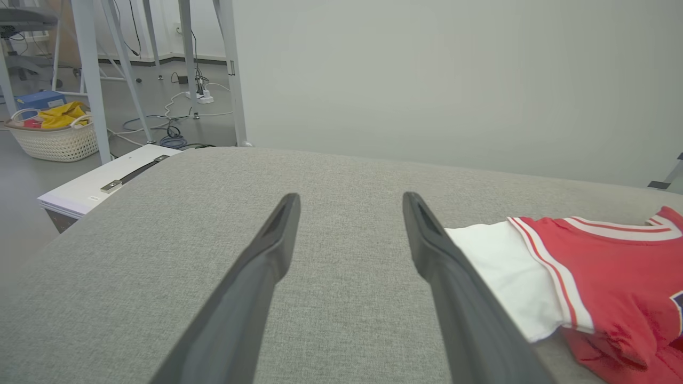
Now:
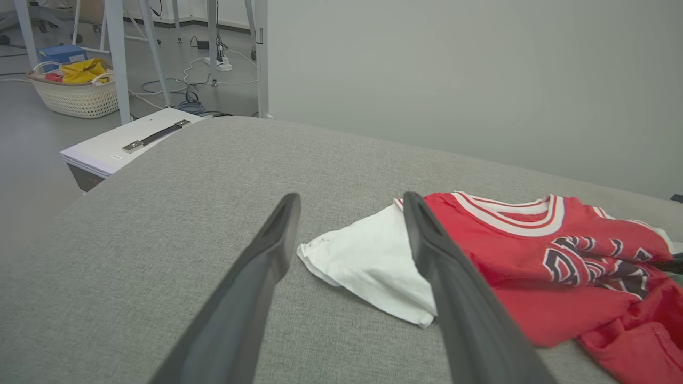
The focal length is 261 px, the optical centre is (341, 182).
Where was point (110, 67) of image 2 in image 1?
[88, 109]
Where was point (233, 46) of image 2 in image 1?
[213, 79]
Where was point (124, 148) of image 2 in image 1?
[102, 188]
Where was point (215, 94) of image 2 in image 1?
[197, 126]
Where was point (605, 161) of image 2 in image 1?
[578, 156]
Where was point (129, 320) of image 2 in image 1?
[90, 364]
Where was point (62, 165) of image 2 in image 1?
[40, 211]
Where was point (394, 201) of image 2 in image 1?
[365, 217]
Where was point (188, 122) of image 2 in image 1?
[166, 157]
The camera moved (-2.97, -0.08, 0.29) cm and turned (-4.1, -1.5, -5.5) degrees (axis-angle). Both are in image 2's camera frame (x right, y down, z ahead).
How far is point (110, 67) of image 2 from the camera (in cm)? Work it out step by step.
Same point in image 1: (88, 109)
Lens distortion: too large to triangulate
Depth by eye ≈ 111.8 cm
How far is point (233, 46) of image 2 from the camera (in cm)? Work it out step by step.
Same point in image 1: (213, 79)
Lens distortion: small
Corrected for the turn = (213, 79) rotated by (4.1, 1.5, 5.5) degrees = (229, 46)
Parallax in x = 229 − 233 = -4 px, too small to triangulate
Depth by eye ≈ 231.9 cm
